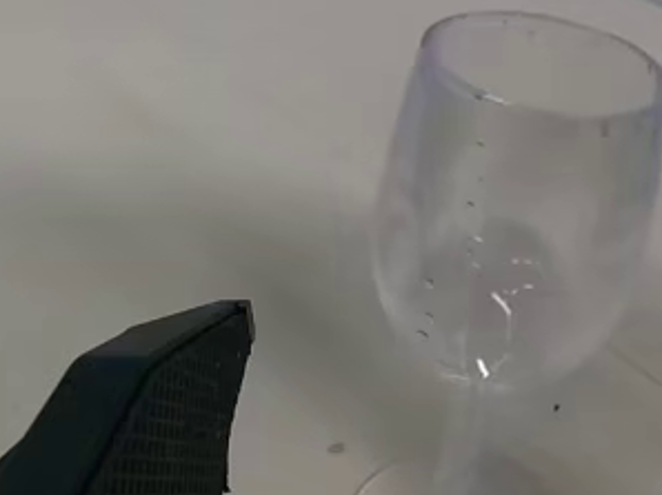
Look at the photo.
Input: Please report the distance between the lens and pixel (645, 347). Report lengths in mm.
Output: 384 millimeters.
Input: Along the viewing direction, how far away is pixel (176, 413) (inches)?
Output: Looks like 3.2 inches.
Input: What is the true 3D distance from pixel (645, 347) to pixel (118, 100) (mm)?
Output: Best guess: 325 millimeters.
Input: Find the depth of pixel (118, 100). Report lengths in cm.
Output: Its depth is about 52.5 centimeters.
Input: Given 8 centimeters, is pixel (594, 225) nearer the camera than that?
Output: no
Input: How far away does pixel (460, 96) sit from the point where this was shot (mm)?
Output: Looks like 179 millimeters.
